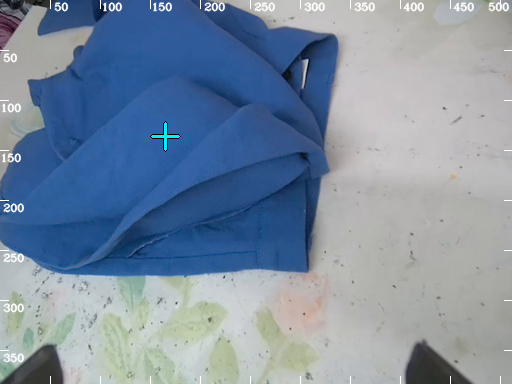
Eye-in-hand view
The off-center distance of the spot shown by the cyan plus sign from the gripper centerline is 0.053 m to the left.
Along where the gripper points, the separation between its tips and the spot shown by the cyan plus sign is 0.206 m.
